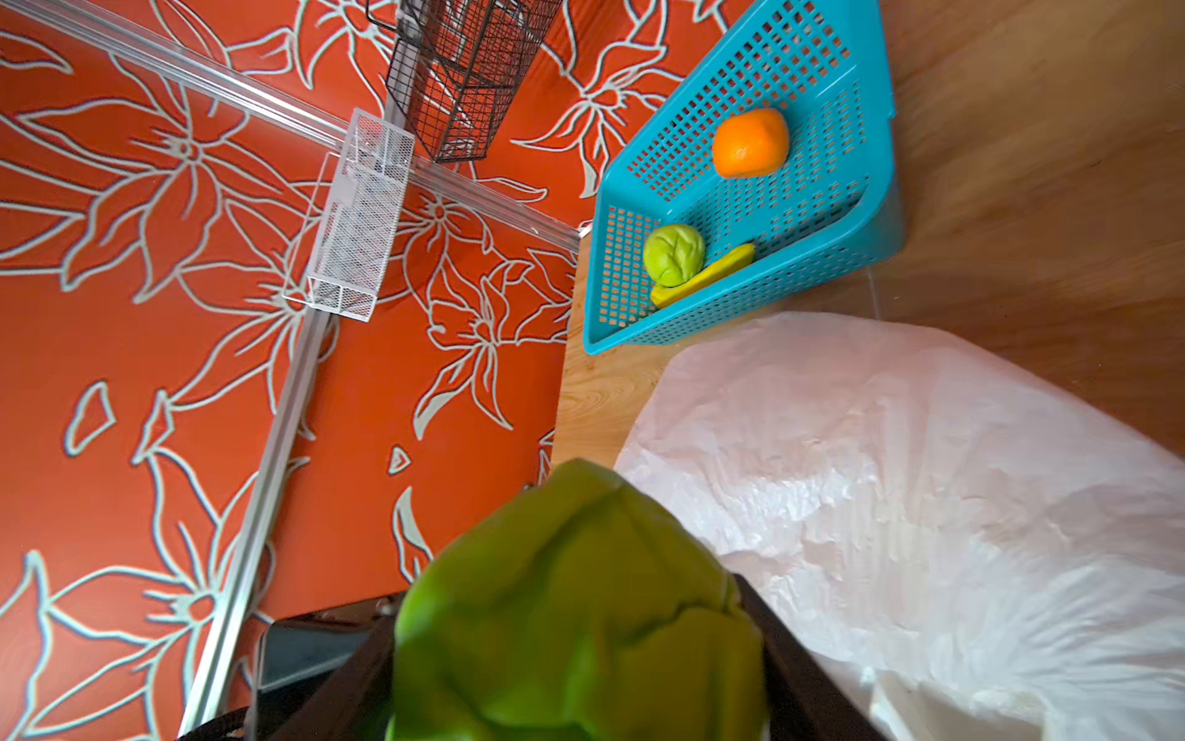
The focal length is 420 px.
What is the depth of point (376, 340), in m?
0.699
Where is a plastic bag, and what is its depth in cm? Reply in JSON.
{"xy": [952, 523], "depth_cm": 17.1}
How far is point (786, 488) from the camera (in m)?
0.220
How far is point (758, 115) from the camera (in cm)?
40.1
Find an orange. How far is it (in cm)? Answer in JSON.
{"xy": [750, 145], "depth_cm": 40.5}
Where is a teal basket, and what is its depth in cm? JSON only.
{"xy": [800, 60], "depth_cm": 39.5}
